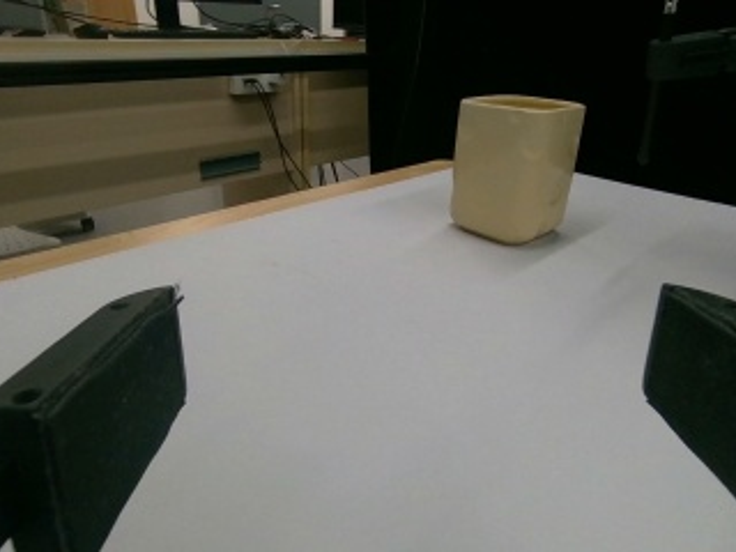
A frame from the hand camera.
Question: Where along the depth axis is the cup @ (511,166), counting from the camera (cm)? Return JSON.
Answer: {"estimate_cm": 38.7}

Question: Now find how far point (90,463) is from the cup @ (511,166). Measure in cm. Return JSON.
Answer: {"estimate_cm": 37.1}

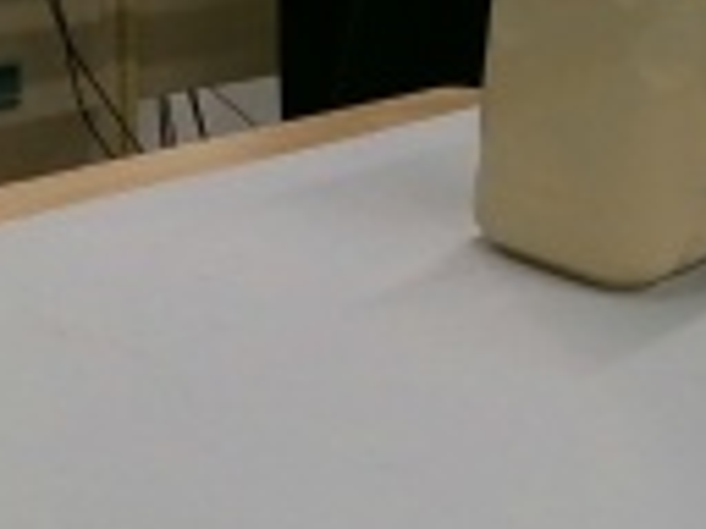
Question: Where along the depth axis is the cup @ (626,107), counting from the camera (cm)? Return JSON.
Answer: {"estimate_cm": 40.4}

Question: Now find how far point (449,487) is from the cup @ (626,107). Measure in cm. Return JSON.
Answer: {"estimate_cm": 16.0}

